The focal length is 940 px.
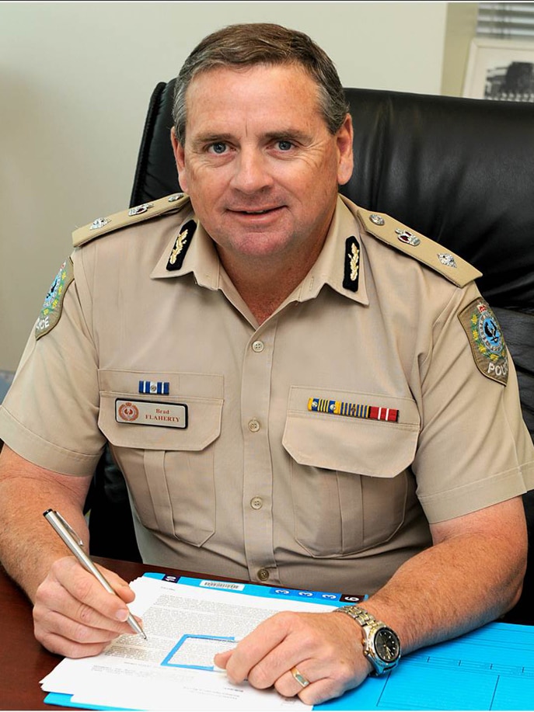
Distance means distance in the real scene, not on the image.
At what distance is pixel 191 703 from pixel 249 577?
1.80ft

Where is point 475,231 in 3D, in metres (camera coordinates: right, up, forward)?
(0.36, 0.21, 1.61)

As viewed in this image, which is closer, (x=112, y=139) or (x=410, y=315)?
(x=410, y=315)

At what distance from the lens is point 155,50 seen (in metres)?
2.58

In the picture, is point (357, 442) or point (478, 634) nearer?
point (478, 634)

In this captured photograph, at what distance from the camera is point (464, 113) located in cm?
163

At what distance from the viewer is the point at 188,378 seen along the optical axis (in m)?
1.47

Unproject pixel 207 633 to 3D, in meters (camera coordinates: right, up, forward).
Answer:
(-0.07, -0.32, 1.07)

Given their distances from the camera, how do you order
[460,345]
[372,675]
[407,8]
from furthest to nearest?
[407,8], [460,345], [372,675]

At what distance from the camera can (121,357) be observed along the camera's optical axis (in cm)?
149

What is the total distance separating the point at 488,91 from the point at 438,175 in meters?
1.25

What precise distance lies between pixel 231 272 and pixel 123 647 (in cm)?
64

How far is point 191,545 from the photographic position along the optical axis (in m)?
1.49

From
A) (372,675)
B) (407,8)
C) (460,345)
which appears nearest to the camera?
(372,675)

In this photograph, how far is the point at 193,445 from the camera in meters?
1.46

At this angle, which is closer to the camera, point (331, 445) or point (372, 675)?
point (372, 675)

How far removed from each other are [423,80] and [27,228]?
1.23 meters

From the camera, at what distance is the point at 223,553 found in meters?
1.47

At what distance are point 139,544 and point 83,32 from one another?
1605 mm

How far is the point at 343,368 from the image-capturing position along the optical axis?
142 centimetres

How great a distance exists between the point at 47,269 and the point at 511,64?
1.50m

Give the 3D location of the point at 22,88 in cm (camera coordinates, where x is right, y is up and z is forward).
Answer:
(-70, 77, 269)

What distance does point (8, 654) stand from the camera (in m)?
1.05
